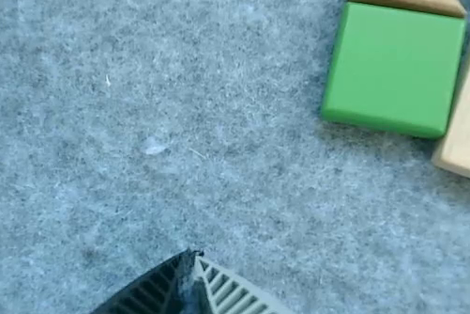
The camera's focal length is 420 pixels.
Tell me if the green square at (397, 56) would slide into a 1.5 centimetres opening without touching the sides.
nope
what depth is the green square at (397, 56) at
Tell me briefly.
The green square at (397, 56) has a depth from the camera of 0.122 metres.
